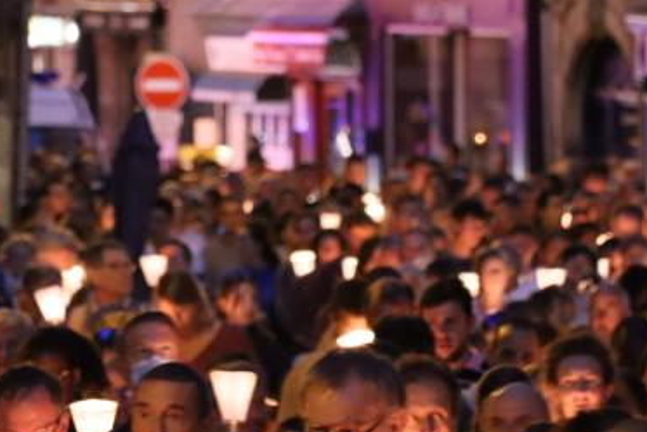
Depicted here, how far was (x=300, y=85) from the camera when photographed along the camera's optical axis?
6496 centimetres

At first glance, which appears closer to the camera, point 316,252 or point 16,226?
point 316,252

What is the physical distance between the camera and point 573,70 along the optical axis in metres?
54.8

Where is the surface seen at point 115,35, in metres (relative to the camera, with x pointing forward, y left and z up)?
(73.79, 3.70, 3.21)

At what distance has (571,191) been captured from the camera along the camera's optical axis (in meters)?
34.6

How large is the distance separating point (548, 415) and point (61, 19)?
5551cm

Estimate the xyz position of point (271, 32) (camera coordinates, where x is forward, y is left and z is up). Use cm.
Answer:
(6342, 80, 281)

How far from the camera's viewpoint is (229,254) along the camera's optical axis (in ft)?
83.5

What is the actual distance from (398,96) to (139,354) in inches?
1819

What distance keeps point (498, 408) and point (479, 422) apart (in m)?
0.21

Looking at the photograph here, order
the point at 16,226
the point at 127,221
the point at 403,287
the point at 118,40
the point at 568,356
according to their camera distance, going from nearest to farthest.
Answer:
the point at 568,356, the point at 403,287, the point at 127,221, the point at 16,226, the point at 118,40

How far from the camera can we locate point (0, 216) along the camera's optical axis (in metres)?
43.2

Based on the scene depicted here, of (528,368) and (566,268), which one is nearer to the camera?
(528,368)

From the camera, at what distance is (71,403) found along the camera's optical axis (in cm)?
1406

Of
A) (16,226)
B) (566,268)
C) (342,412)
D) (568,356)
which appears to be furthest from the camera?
(16,226)

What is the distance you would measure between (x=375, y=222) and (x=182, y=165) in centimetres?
2518

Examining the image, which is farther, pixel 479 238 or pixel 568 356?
pixel 479 238

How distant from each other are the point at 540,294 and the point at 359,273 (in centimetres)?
312

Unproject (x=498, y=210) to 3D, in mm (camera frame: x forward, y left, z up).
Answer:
(27527, -1166, 35)

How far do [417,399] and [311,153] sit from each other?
52926mm

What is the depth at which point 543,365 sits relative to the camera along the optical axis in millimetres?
13850

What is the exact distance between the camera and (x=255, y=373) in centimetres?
1508

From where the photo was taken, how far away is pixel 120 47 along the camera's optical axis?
74.2 m
